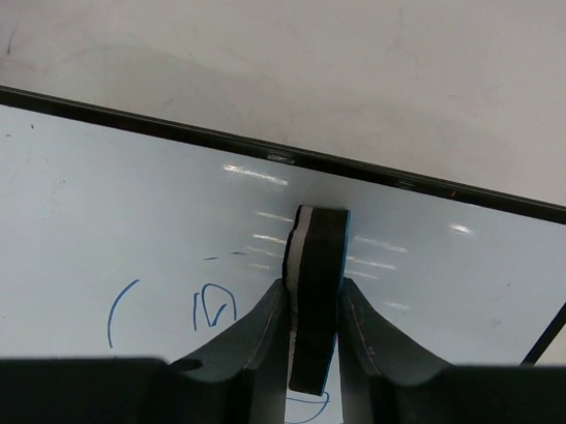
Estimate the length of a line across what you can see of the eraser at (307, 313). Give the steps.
Physical span ≈ 6.5 cm
Endpoints: (298, 392), (320, 207)
Span in pixels = √((320 - 298)² + (392 - 207)²) = 186 px
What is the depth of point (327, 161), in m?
0.15
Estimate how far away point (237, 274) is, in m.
0.18
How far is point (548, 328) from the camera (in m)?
0.17
